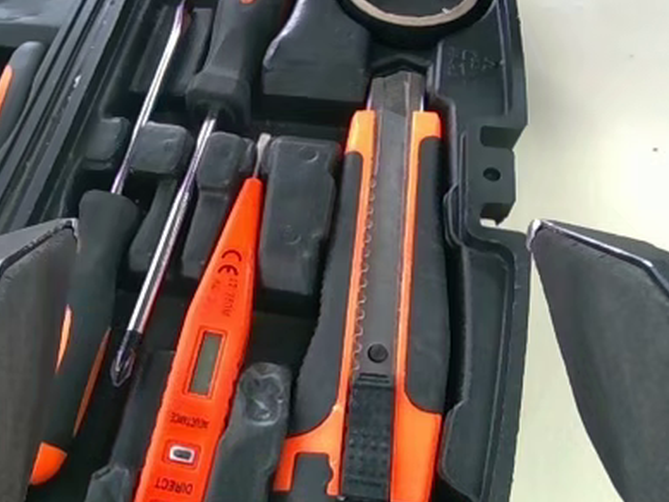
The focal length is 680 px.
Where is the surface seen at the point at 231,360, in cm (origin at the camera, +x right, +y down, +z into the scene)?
(-2.7, 2.8, 17.8)

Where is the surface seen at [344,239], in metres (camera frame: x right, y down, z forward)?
(0.002, -0.003, 0.197)

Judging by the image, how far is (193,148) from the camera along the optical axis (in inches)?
8.49

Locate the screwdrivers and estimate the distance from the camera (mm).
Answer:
(217,50), 228 mm

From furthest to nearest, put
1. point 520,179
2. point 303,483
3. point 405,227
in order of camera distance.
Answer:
point 520,179 > point 405,227 > point 303,483

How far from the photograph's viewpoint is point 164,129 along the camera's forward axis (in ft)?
0.704

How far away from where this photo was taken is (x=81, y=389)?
6.90 inches

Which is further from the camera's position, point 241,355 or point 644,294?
point 241,355

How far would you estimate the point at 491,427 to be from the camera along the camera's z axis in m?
0.166

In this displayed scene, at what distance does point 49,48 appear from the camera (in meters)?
0.237

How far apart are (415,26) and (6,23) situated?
15.3 centimetres

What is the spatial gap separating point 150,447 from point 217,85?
117 millimetres

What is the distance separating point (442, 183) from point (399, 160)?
1.4cm

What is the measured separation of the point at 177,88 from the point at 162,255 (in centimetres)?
6.8

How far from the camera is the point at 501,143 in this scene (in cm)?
21.2

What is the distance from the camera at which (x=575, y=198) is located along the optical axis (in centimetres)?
22.9

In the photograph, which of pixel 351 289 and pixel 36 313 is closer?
pixel 36 313

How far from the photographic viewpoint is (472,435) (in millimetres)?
167
